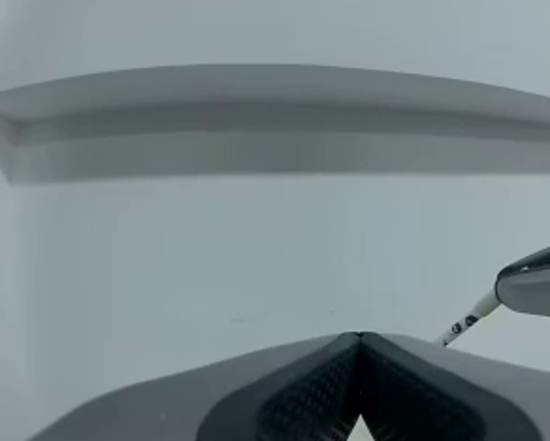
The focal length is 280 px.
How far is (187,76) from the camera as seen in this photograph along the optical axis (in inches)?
17.89

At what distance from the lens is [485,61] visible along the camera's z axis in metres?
0.384

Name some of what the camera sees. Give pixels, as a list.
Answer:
- pen (469, 323)

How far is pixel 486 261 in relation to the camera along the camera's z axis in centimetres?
52.2

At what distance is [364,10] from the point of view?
404 millimetres

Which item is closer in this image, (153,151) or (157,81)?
(157,81)

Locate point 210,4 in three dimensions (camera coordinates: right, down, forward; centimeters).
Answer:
(-13.1, -35.9, 42.2)

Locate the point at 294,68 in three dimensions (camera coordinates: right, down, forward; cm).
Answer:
(2.2, -24.2, 42.2)

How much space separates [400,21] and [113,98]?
0.564 m

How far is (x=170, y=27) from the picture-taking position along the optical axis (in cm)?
42.4

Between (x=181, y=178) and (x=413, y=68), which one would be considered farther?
(x=181, y=178)

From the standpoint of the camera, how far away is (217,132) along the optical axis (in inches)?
22.53

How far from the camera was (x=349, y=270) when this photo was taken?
0.546 meters

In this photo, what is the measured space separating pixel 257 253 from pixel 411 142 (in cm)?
39.8

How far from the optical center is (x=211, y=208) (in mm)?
568

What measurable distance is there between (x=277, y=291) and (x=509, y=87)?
0.605 metres

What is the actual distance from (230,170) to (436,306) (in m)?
0.513
